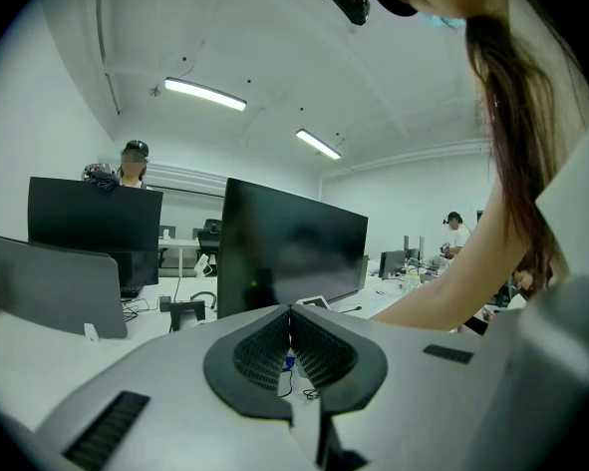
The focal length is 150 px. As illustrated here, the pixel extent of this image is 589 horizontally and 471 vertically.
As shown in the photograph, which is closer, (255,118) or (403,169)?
(255,118)

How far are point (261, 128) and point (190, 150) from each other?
1558 millimetres

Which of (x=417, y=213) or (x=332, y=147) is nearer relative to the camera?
(x=417, y=213)

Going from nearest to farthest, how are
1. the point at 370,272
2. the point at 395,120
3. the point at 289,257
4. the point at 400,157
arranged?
the point at 289,257
the point at 370,272
the point at 395,120
the point at 400,157

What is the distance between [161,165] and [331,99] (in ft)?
10.36

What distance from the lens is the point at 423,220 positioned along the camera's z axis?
2499 millimetres

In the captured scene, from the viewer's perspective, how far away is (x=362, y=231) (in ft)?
2.08

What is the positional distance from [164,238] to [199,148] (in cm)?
194.8

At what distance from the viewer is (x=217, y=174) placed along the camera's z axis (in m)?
2.59

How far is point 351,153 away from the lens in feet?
11.68

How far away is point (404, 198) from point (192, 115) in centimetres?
464.0

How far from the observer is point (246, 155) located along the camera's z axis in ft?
10.21

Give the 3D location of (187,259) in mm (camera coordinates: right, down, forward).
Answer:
(-2117, 497, 2595)

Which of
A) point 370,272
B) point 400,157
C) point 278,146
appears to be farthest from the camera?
point 278,146

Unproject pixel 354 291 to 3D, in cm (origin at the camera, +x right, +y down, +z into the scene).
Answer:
(27.9, 26.3, 65.8)

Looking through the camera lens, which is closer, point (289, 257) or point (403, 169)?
point (289, 257)

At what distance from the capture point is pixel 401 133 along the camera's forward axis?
8.043 ft

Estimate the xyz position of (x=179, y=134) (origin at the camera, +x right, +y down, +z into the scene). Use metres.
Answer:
(-2.304, -2.057, 2.226)

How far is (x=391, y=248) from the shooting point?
116.25 inches

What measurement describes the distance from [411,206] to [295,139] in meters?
2.95

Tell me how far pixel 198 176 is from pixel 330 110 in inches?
109.41

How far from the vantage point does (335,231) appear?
0.52 meters

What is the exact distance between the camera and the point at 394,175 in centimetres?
291.7
